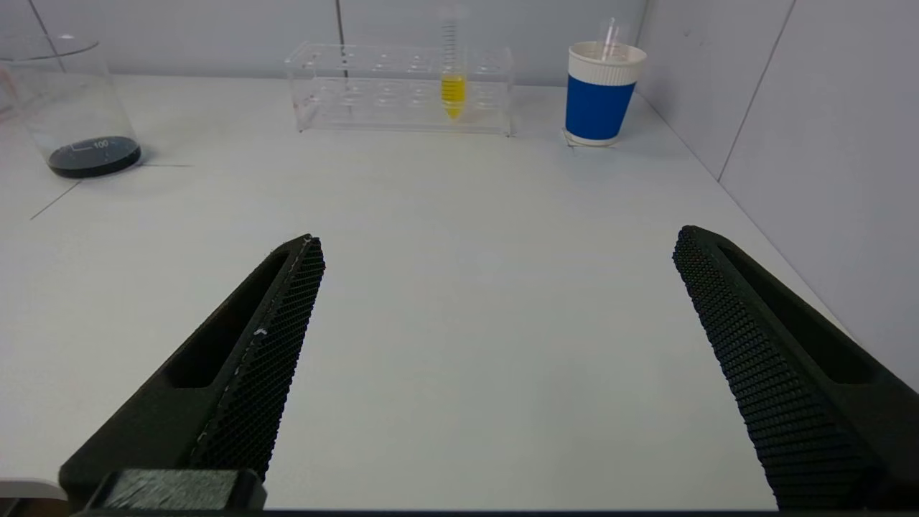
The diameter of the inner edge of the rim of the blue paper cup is 6.5 cm.
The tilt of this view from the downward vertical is 52 deg.
